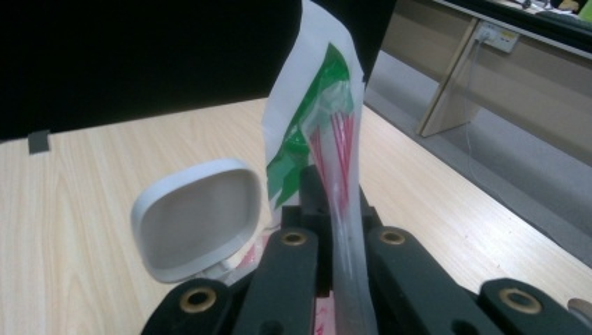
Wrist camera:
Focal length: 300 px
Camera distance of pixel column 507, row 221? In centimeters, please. Somewhere near 42.8 centimeters.
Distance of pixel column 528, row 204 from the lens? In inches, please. Depth: 55.5 inches.
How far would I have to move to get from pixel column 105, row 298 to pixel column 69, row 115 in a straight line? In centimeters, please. 53.6 centimeters
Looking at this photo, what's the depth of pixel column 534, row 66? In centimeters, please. Depth: 122.1 centimeters.
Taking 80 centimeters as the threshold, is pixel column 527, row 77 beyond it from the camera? Yes
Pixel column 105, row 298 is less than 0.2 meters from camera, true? No
